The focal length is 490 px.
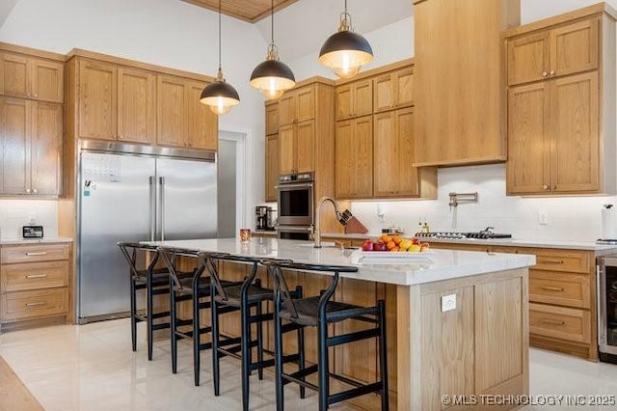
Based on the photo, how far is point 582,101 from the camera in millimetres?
4152

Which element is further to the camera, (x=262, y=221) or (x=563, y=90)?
(x=262, y=221)

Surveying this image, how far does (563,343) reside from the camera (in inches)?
158

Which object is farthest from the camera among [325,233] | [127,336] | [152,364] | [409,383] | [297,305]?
[325,233]

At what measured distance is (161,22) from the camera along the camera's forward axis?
640cm

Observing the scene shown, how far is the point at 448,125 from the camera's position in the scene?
5.05 m

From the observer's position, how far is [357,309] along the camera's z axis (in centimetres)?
246

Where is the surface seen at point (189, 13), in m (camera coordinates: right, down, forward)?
(-1.60, -2.58, 6.66)

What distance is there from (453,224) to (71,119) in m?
4.26

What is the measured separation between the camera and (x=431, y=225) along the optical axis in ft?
18.7

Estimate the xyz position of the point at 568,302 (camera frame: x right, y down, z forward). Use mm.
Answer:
(2066, 771, 3934)

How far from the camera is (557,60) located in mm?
4289

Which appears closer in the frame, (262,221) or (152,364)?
(152,364)

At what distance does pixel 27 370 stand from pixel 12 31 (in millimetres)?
3618

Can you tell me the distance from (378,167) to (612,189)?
2454 millimetres

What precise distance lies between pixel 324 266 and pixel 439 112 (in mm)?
3300

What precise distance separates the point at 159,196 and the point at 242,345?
330 cm

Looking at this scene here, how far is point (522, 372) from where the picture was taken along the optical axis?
114 inches

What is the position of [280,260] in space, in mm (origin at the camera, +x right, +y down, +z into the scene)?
(-148, 289, 2582)

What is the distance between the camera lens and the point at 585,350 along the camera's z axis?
12.7ft

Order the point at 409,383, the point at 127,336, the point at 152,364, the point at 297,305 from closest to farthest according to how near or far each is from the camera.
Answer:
the point at 409,383
the point at 297,305
the point at 152,364
the point at 127,336

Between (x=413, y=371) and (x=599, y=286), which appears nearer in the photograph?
(x=413, y=371)

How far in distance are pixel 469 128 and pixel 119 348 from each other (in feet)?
12.5
